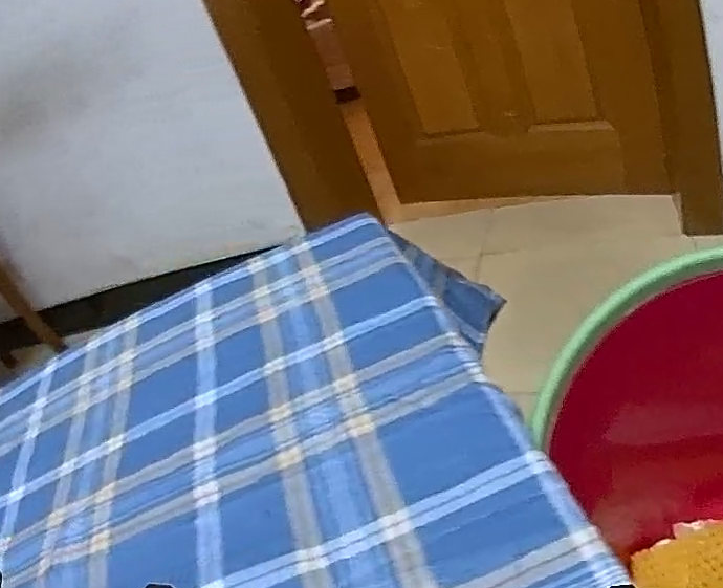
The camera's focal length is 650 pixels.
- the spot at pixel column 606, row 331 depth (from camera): 34.1 centimetres.
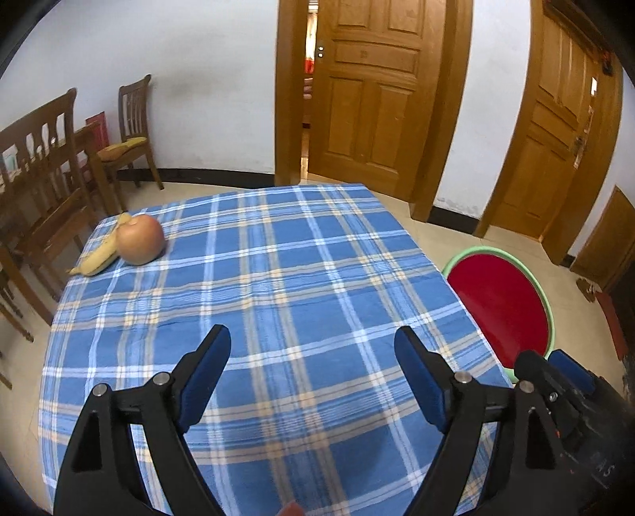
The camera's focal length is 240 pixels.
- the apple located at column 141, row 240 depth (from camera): 25.2 centimetres.
